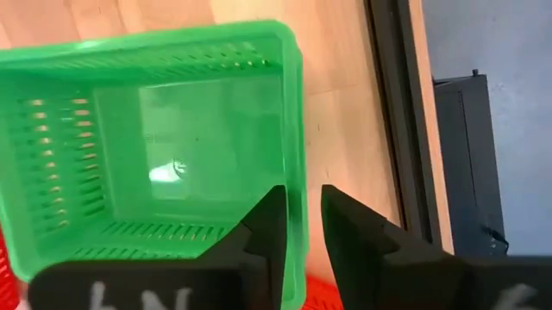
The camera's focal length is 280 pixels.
Question: From where the fingers are now, what move reaches the red basket @ [323, 293]? Give all three directions. Report lengths in centimeters. Answer in JSON. Positive means left and down and forward.
Answer: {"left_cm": -2.7, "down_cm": 12.3, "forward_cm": 7.0}

Question: Sideways distance, fingertips to the green basket @ [152, 117]? Report lengths in centimeters. Answer in JSON. Count left as positive.
Answer: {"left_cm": 9.4}

Question: Based on the wrist camera, what up or down move of the end effector aligns it with the green basket @ [152, 117]? Report lengths in centimeters. Answer in JSON. Positive means down.
Answer: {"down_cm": -1.3}

Question: Along the gripper's forward direction, how far do the fingertips have left to the green basket @ [152, 117]? Report lengths in centimeters. Answer in JSON.
Answer: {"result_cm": 8.8}

